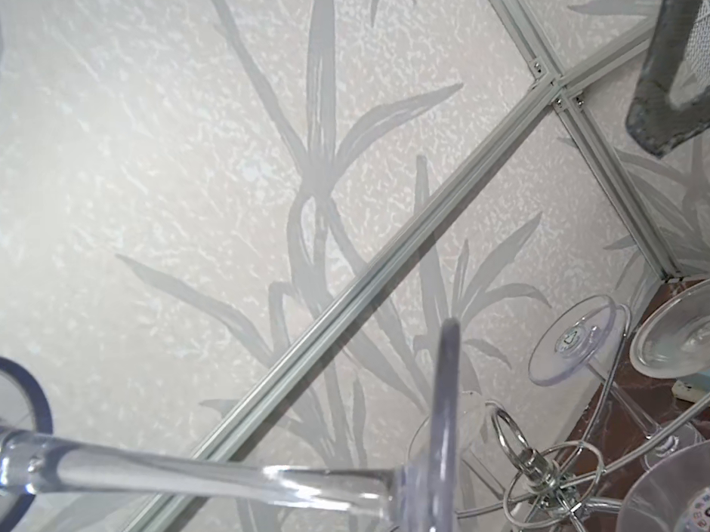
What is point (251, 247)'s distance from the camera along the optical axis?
2.144 feet

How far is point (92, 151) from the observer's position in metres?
0.610

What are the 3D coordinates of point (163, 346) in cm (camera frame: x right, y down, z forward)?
(-20.6, 8.8, 60.4)

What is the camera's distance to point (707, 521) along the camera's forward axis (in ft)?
0.474

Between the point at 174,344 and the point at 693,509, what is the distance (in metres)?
0.554

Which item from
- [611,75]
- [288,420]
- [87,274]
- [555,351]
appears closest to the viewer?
[555,351]

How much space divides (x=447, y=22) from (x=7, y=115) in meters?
0.565

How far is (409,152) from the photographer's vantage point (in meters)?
0.749

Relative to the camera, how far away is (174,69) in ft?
2.137

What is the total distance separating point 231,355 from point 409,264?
263 millimetres

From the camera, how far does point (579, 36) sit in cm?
77.7

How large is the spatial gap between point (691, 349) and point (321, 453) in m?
0.509

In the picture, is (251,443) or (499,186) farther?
(499,186)

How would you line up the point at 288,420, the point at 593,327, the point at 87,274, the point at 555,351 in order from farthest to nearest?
the point at 288,420, the point at 87,274, the point at 555,351, the point at 593,327

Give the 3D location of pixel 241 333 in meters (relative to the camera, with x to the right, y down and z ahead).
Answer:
(-0.130, 0.079, 0.634)

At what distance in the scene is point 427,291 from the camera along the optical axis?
72.9 centimetres

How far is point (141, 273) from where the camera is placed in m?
0.608

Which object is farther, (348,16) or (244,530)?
(348,16)

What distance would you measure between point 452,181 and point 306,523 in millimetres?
466

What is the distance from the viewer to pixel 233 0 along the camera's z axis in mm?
687

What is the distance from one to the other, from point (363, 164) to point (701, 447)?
1.957ft

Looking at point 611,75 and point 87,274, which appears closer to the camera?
point 87,274

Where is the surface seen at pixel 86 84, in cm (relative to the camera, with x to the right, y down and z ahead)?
(-27.3, -17.3, 61.7)
